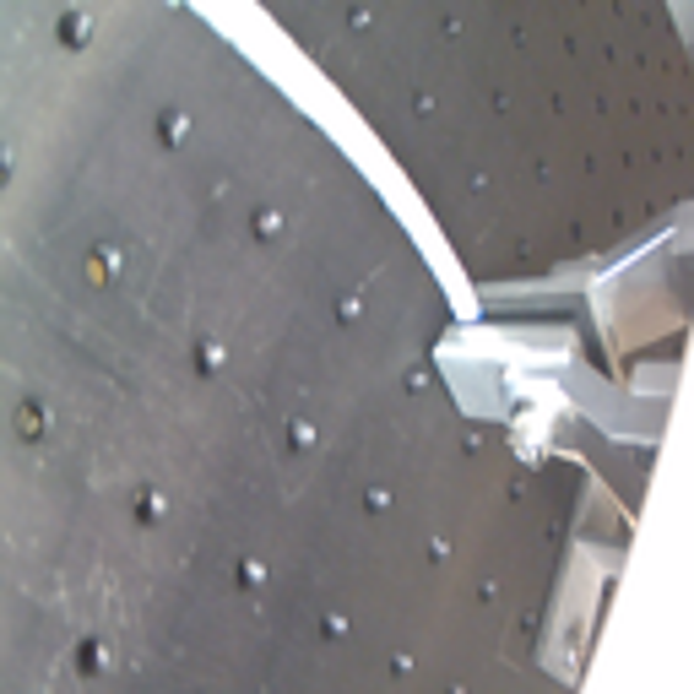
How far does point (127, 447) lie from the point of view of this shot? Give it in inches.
5.3 in.
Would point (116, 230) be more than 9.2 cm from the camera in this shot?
Yes.
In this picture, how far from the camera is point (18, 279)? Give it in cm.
11.8 cm.
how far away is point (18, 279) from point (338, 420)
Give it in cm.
9.4 cm.
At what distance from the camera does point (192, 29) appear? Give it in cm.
14.4 cm.
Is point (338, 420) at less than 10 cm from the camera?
No.
